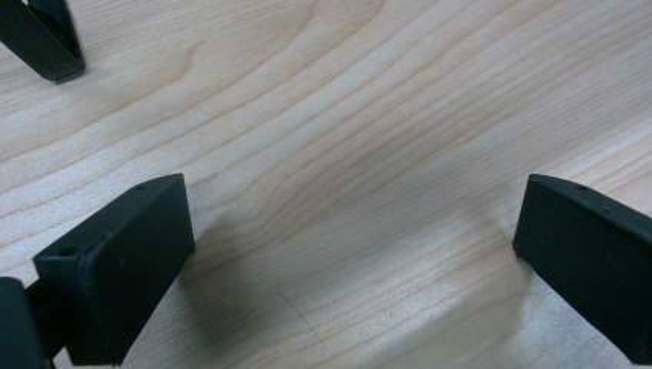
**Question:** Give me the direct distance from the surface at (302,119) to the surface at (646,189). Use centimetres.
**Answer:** They're about 11.9 cm apart.

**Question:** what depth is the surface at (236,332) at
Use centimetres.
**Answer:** Roughly 9.2 cm.

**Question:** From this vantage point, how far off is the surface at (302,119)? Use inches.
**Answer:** Around 4.8 in.

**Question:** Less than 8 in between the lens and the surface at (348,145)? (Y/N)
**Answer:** Y

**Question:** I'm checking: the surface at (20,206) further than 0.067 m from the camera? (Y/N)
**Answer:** Y

